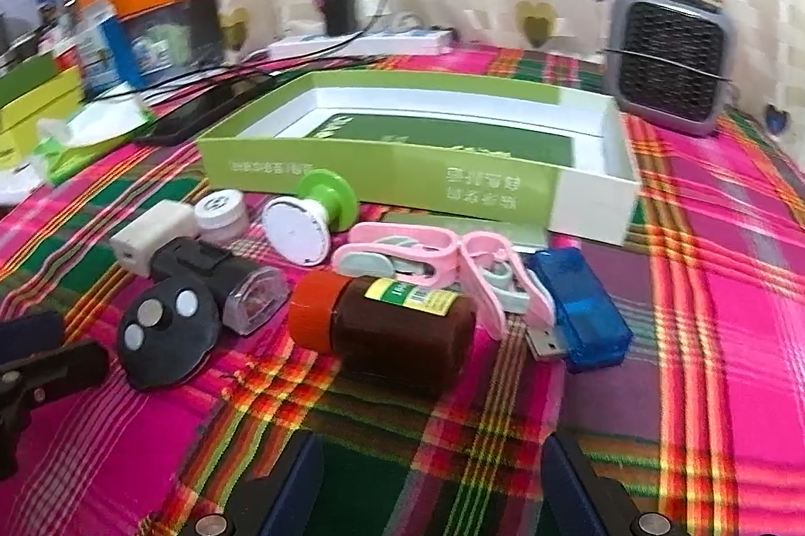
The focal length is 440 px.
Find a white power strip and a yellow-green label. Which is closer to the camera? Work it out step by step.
White power strip: pixel (414, 41), depth ≈ 47.3 cm
Yellow-green label: pixel (437, 303), depth ≈ 12.4 cm
Comparison: 12.4 < 47.3
Answer: yellow-green label
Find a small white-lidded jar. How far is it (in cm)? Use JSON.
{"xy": [221, 213], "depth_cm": 18.9}
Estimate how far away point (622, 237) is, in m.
0.19
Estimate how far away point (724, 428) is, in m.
0.13
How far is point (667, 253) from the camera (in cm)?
19.2
